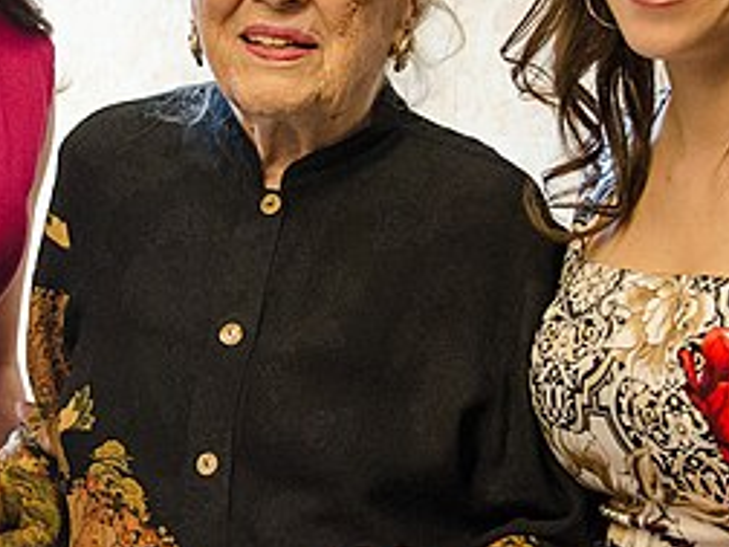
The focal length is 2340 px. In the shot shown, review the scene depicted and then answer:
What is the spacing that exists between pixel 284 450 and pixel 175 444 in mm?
98

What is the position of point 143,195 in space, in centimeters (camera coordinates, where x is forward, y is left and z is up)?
(200, 19, 7)

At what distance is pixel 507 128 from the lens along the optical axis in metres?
3.54

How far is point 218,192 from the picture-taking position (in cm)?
198

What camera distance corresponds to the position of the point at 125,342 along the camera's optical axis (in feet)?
6.48

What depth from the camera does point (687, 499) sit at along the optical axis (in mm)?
1893

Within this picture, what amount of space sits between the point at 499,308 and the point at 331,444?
0.60ft

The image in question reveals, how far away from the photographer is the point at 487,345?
1.93 meters

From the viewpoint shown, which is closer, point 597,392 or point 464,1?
point 597,392

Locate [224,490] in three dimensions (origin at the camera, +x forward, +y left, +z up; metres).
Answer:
(1.90, 0.11, -0.18)

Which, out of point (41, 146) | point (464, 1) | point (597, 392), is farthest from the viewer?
point (464, 1)

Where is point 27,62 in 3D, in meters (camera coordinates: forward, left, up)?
(2.30, 0.33, 0.21)

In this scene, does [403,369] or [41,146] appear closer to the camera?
[403,369]

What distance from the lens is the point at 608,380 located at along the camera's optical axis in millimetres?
1866

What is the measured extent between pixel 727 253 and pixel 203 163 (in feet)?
1.47

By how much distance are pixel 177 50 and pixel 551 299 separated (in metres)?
2.05

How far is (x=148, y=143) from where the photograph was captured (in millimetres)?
2026

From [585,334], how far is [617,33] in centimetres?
30

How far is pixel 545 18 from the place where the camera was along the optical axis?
2.05m

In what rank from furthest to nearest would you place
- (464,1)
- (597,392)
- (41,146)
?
(464,1) → (41,146) → (597,392)

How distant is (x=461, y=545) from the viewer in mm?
1895

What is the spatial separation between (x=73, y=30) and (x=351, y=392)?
228 centimetres
